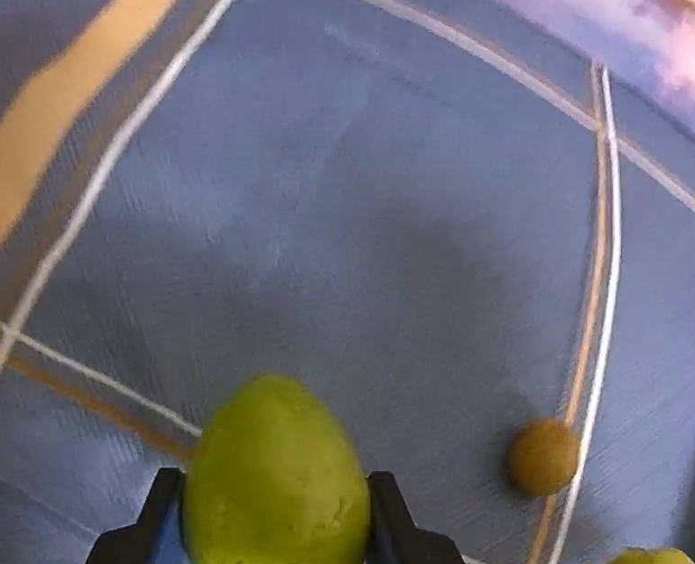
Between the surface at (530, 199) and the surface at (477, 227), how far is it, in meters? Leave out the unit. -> 0.035
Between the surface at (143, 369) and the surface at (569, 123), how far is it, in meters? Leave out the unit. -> 0.235
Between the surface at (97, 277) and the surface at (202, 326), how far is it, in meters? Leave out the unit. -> 0.037
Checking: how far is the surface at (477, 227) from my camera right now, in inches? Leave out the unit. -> 8.4
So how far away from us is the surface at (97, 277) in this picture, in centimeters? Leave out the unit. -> 16.0
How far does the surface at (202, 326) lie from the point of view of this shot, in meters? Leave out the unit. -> 0.165
